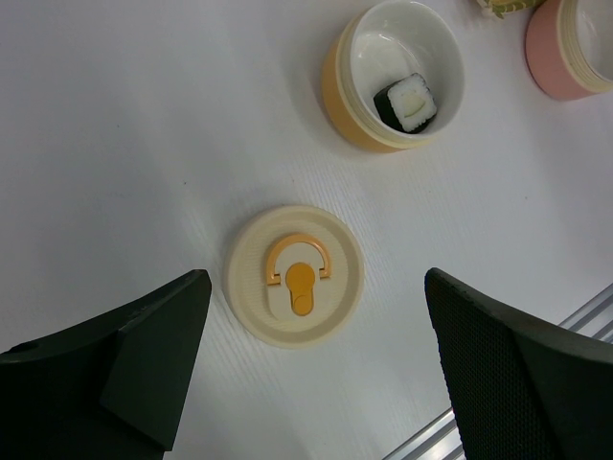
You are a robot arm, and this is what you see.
Estimate the distance between the fingertips and the lid at (294, 264).
A) 5.8 inches
B) 2.1 inches
C) 1.3 inches
D) 3.5 inches
A)
